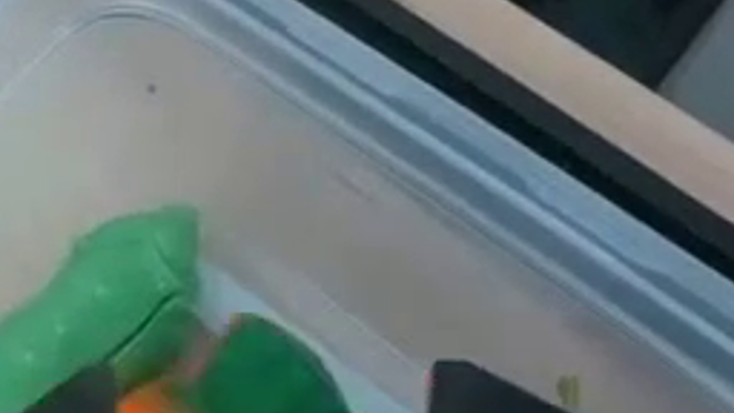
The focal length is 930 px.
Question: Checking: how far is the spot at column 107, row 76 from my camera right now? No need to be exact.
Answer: about 232 millimetres

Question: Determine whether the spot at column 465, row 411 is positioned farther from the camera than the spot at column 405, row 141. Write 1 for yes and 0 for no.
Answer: 0

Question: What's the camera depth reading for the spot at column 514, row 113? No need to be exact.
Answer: about 215 millimetres

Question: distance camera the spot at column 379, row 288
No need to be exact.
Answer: about 211 millimetres

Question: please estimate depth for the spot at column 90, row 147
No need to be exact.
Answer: about 225 millimetres

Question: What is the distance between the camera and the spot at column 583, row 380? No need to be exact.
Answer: about 204 millimetres

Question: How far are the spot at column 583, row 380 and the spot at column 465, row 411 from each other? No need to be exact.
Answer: about 115 millimetres

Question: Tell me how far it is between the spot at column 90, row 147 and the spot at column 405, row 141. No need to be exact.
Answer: about 98 millimetres

